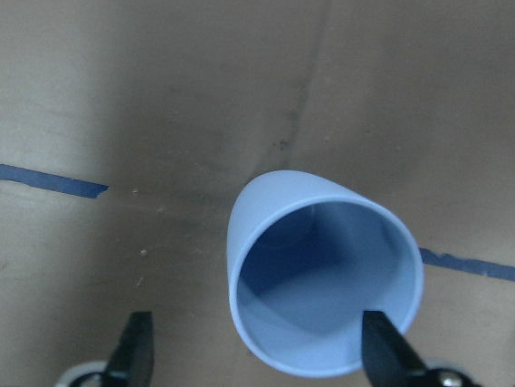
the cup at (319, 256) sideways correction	right by 4.2 centimeters
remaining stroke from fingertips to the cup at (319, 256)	8.9 centimeters
